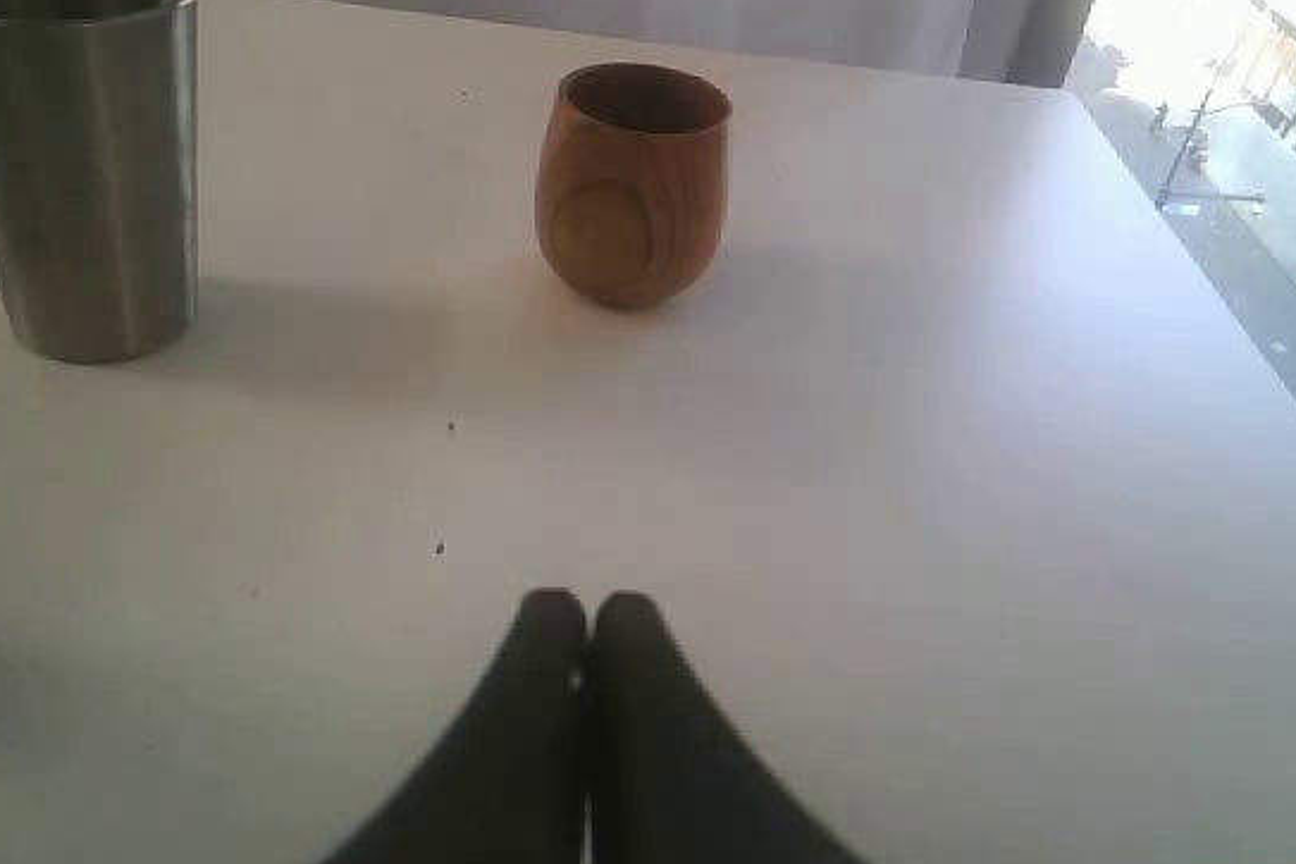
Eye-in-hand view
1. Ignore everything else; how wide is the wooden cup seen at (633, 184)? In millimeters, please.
71 millimeters.
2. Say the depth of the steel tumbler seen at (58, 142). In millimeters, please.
336 millimeters.
